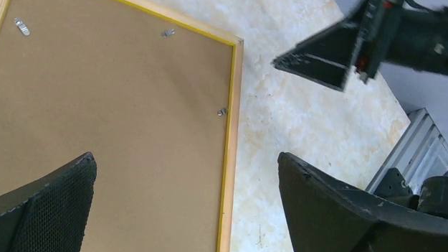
Between the small metal clip near <20, 24> and the board near <105, 87>, the end-of-arm tool is nearest to the board.
